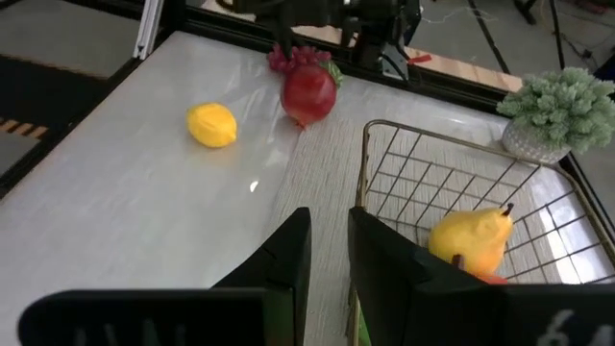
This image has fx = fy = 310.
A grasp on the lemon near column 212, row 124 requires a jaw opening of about 6.0 cm.
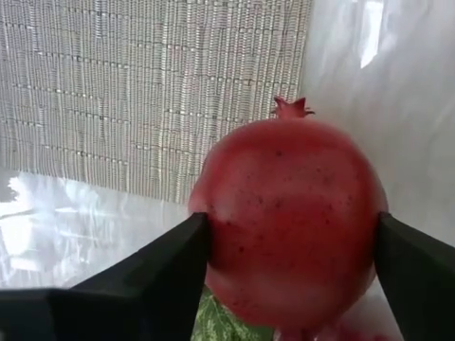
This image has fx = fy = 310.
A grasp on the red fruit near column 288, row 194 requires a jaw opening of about 6.9 cm.
